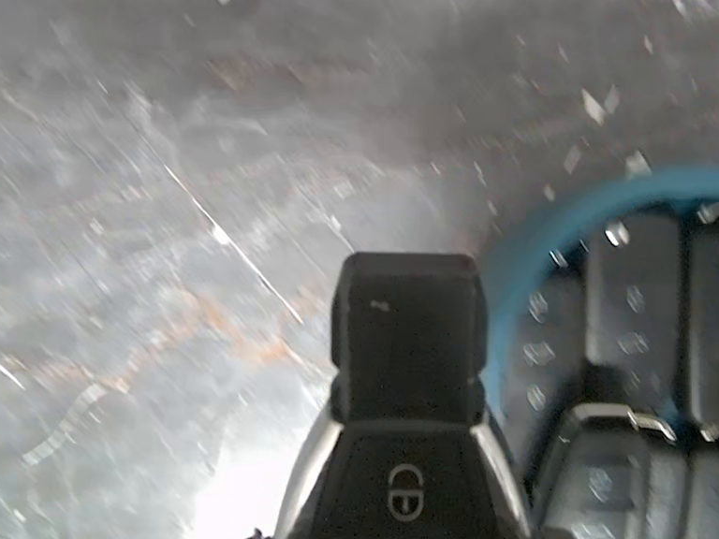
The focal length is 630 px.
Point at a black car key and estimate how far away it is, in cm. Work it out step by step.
Position in the image: (634, 249)
Edge pixels: (586, 313), (680, 312)
Size in the image = √((680 - 586)² + (313 - 312)²) = 94 px
Physical size ≈ 3.0 cm
Depth = focal length · physical size / size in the image = 630 · 3.0 / 94 = 20.1 cm
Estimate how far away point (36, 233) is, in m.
0.194
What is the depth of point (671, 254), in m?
0.197
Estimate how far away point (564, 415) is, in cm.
19.7
